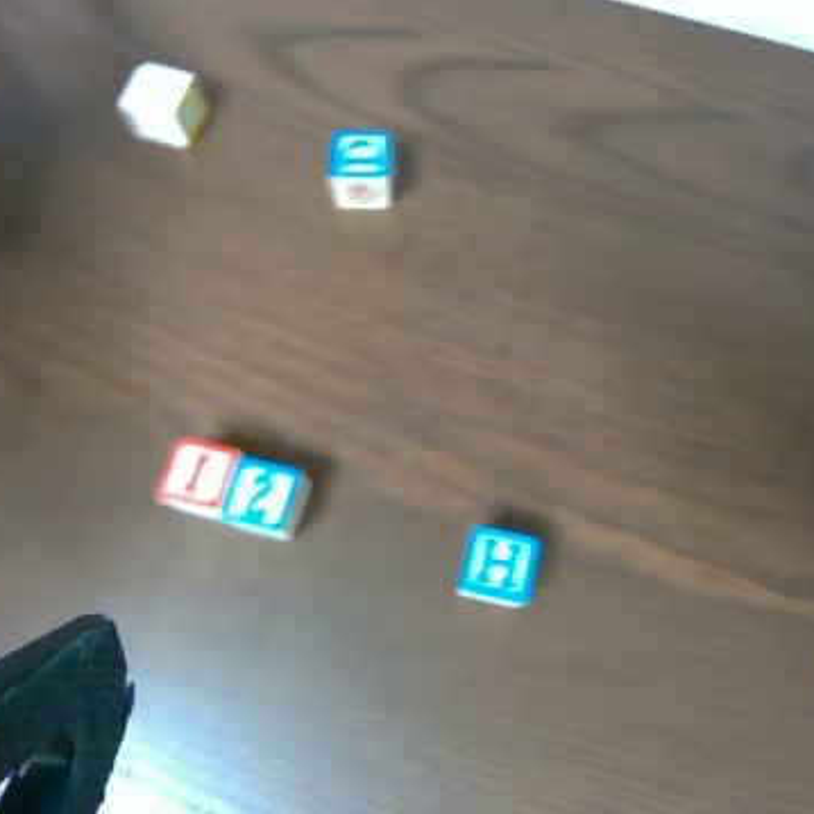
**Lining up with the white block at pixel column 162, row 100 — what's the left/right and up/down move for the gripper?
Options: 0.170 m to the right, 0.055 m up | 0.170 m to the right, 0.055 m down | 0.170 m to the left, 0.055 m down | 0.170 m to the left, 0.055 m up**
0.170 m to the left, 0.055 m up

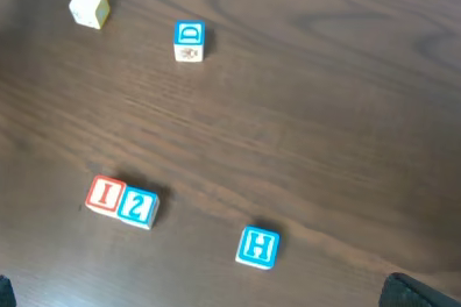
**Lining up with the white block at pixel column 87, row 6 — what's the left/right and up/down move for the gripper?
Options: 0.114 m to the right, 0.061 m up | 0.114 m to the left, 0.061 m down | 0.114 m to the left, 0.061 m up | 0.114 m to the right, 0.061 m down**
0.114 m to the left, 0.061 m up

